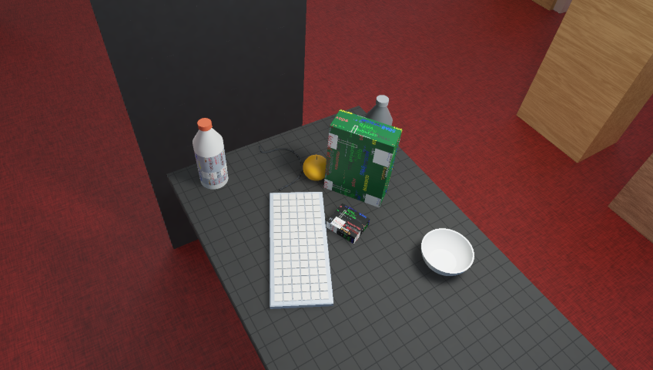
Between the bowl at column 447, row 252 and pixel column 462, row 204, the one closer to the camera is the bowl at column 447, row 252.
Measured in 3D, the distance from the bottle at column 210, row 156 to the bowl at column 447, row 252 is 586 millimeters.
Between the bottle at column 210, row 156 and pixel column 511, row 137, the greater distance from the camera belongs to pixel column 511, row 137.
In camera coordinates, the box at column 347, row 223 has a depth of 1070 millimeters.
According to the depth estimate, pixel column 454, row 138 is 2532 millimeters from the camera.
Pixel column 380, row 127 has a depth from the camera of 1018 millimeters.
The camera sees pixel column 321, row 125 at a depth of 1325 millimeters.
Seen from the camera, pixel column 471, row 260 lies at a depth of 1000 millimeters.
